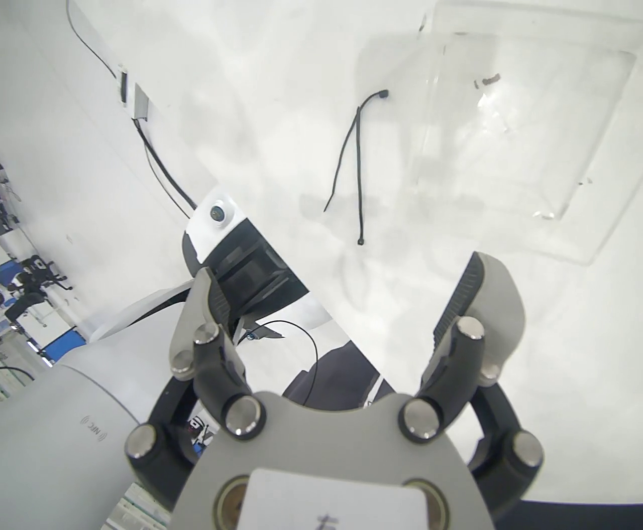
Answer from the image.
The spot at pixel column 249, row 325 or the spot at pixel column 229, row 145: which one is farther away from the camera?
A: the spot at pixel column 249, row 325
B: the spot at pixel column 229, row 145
A: the spot at pixel column 249, row 325
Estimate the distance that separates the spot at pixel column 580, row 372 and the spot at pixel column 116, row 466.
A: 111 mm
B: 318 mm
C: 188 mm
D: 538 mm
D: 538 mm
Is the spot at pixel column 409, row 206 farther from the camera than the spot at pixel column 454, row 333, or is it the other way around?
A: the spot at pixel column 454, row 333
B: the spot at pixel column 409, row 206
B: the spot at pixel column 409, row 206
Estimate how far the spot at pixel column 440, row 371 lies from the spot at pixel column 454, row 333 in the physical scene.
13 mm
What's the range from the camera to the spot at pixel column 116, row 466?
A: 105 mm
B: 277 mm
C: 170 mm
B: 277 mm
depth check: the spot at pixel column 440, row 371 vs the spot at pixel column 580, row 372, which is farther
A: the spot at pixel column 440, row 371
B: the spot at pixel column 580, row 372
B: the spot at pixel column 580, row 372
